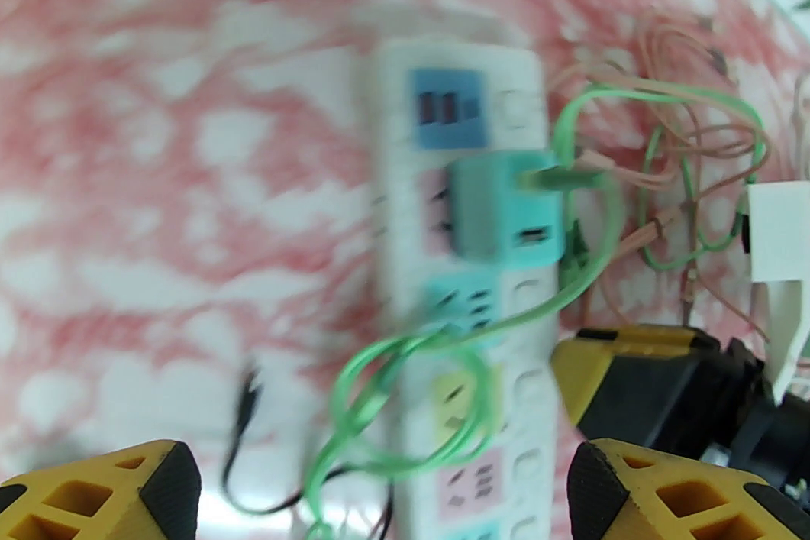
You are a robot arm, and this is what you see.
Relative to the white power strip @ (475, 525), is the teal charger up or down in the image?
up

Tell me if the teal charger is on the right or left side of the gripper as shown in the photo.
right

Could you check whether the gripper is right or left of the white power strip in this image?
left

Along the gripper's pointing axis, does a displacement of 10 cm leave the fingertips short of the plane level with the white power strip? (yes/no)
No

